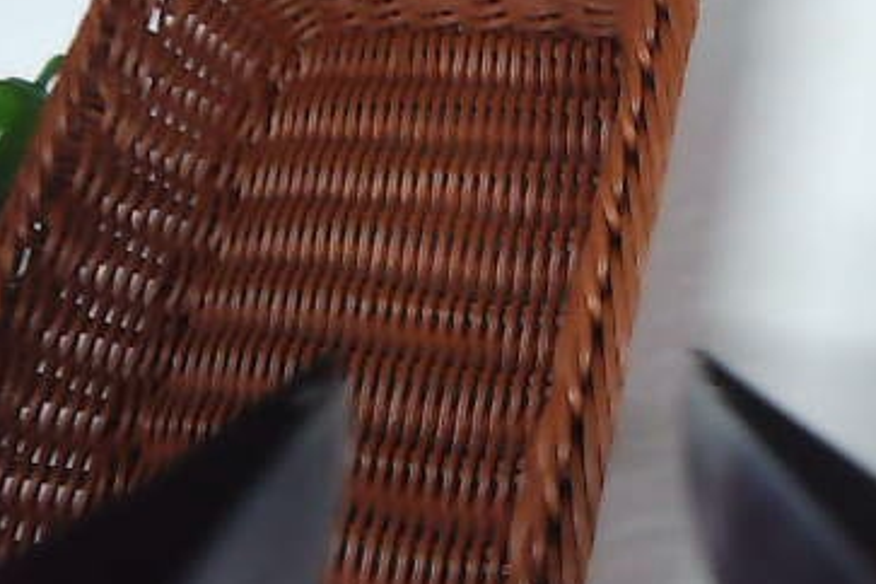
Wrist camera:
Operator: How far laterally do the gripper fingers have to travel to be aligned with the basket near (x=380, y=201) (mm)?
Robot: 42 mm left
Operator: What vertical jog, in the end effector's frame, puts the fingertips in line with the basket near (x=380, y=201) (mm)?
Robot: 60 mm down
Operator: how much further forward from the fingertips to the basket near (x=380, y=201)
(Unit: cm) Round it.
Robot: 20 cm
